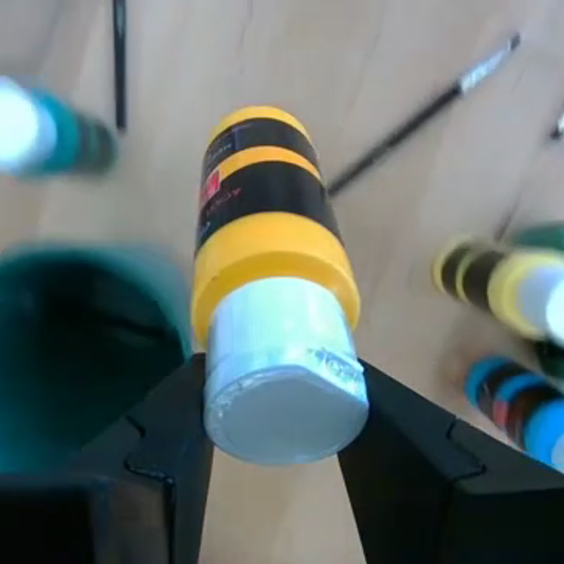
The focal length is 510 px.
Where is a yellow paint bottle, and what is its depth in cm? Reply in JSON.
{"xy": [276, 290], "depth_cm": 8.8}
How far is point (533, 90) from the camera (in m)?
0.256
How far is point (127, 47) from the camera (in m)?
0.260
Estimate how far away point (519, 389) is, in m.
0.243
